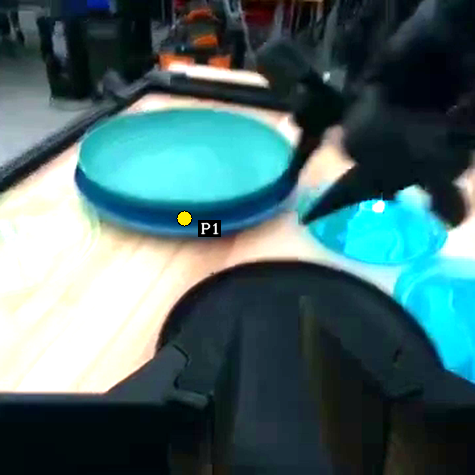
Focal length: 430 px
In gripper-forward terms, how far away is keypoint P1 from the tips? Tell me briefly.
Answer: Approx. 310 mm.
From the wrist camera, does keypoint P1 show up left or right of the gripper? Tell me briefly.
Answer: Confirmed: left.
